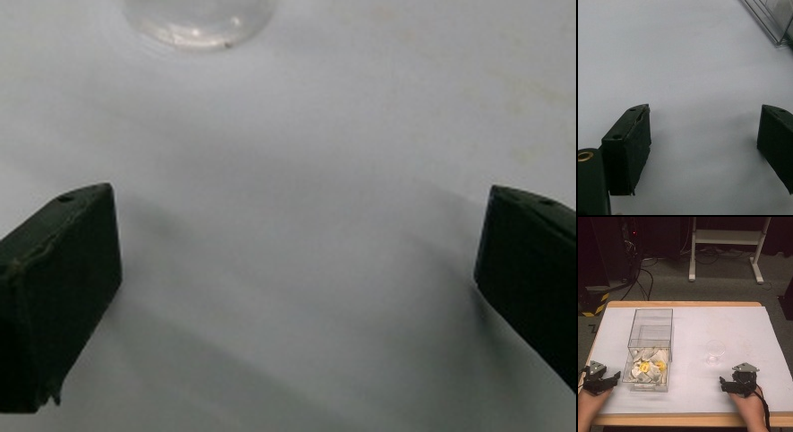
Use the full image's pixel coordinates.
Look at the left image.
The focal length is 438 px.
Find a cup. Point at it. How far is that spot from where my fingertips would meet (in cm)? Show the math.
Where the fingertips would meet: pixel (296, 216), depth ~ 11.2 cm
Cup: pixel (201, 0), depth ~ 14.2 cm
Ahead = object depth - fingertip depth = 14.2 - 11.2 = 3.0 cm
Right of the fingertips ~ -2.8 cm
Down from the fingertips ~ -6.8 cm
Total distance = sqrt(ahead**2 + right**2 + down**2) = sqrt(3.0**2 + (-2.8)**2 + (-6.8)**2) = 7.9 cm
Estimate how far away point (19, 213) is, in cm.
10.7
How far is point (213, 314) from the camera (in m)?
0.098
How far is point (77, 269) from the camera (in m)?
0.072
